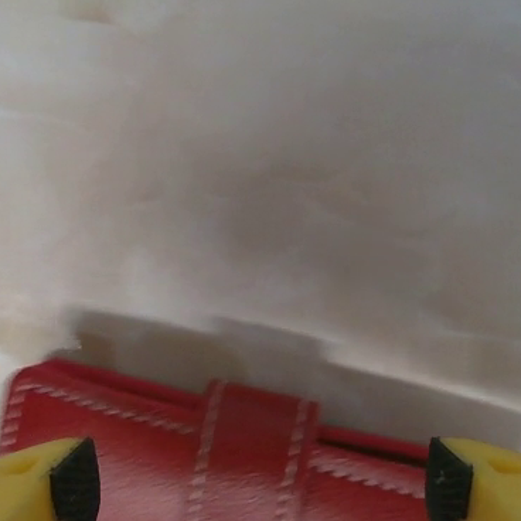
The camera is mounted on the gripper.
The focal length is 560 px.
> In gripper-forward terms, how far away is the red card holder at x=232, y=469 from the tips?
Roughly 0.8 centimetres.
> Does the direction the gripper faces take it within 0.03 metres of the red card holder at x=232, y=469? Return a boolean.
True
